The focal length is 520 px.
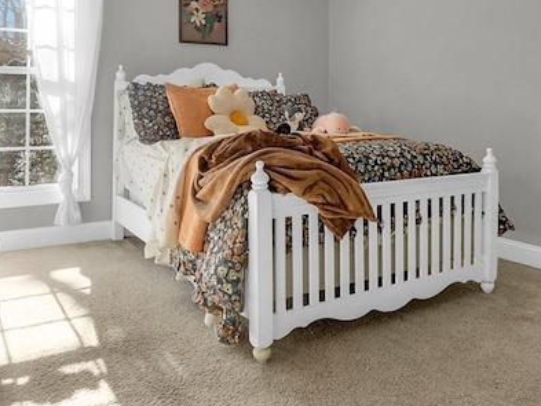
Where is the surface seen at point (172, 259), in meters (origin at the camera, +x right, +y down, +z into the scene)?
(-0.47, 0.27, 2.46)

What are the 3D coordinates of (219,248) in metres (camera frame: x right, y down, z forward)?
(-0.19, 0.17, 1.97)

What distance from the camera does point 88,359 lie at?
197 centimetres

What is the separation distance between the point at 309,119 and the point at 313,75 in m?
0.99

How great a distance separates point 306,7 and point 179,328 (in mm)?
3266

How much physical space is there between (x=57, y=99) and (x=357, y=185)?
7.66 feet

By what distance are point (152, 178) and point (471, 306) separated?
1.81 m

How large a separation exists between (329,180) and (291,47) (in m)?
2.77

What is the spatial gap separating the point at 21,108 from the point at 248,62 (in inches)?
70.4

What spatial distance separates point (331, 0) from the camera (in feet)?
15.0

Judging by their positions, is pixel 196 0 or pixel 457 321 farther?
pixel 196 0

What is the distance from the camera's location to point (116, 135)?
3652mm

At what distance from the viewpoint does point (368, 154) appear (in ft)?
7.47

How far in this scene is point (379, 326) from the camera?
2278mm

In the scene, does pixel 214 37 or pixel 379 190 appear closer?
pixel 379 190

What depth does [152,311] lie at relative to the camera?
2.45 meters

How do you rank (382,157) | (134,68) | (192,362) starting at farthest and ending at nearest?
(134,68)
(382,157)
(192,362)

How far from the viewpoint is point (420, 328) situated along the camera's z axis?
2258mm

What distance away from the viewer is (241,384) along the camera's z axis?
5.89 feet

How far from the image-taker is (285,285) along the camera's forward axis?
2004 millimetres

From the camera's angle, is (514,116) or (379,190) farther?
(514,116)

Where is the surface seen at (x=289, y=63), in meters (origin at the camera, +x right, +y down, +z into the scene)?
(0.17, -1.22, 4.46)

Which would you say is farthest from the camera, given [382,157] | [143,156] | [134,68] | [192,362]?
[134,68]
